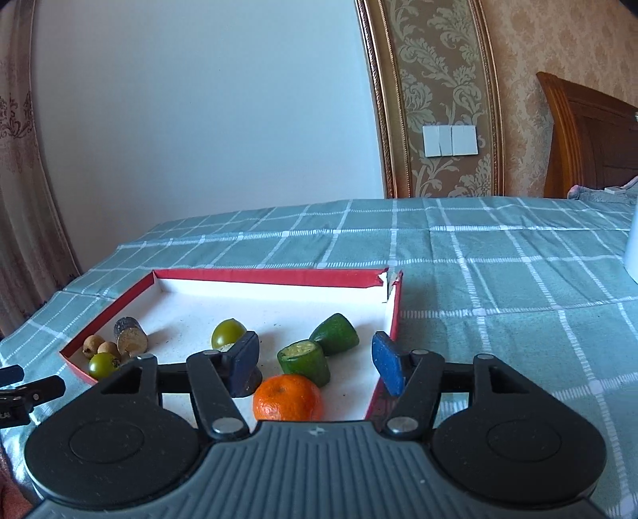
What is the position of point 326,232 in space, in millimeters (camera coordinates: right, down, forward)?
(18, -55, 480)

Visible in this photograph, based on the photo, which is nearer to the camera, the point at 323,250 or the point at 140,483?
the point at 140,483

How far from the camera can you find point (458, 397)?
0.568ft

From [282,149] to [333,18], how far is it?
0.426m

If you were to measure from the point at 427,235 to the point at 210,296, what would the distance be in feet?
1.007

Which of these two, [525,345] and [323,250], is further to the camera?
[323,250]

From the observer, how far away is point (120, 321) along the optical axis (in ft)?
0.864

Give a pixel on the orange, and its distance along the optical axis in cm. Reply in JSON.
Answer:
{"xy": [287, 397], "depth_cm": 16.7}

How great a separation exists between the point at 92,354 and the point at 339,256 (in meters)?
0.332

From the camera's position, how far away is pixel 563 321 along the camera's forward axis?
205mm

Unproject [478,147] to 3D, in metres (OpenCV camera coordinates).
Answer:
(0.480, -0.352, 0.738)

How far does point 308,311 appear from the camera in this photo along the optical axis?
0.293m

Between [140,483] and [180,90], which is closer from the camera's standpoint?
[140,483]

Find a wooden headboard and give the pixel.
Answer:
[589, 135]

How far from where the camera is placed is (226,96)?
0.740m

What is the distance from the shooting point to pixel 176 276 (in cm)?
36.2

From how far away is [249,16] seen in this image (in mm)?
623

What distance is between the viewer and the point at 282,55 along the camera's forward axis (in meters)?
0.680

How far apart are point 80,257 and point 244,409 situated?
1.187 m
